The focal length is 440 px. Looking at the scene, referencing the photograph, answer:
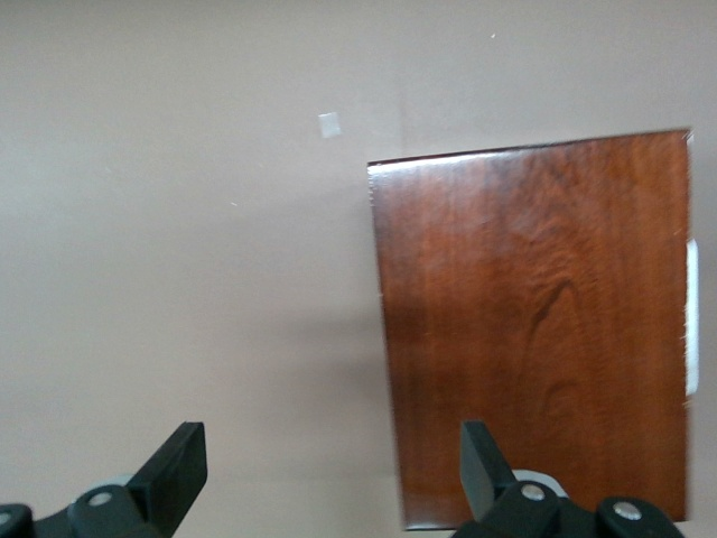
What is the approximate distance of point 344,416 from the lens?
0.619m

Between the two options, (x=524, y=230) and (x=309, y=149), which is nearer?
(x=524, y=230)

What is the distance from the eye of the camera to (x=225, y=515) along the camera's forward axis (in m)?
0.660

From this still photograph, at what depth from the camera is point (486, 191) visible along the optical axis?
14.02 inches

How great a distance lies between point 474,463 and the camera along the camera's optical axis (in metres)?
0.132

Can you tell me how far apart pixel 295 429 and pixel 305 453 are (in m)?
0.039

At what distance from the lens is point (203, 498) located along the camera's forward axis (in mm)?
659

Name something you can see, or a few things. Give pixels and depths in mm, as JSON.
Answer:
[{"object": "box", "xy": [538, 324], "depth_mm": 368}, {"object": "pale scrap", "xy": [328, 123], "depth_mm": 562}]

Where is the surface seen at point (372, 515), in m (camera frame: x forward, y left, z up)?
(0.639, -0.016, -0.357)

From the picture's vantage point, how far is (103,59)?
0.574 meters

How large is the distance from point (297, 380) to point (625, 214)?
453mm

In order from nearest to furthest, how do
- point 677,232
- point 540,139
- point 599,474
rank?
1. point 677,232
2. point 599,474
3. point 540,139

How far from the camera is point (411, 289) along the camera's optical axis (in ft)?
1.223

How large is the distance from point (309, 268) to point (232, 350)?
16.5 centimetres

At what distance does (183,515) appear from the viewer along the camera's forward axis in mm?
131

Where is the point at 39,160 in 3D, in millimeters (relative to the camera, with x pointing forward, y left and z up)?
(601, 450, 158)

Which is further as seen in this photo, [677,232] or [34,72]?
[34,72]

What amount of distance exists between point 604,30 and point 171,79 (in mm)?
547
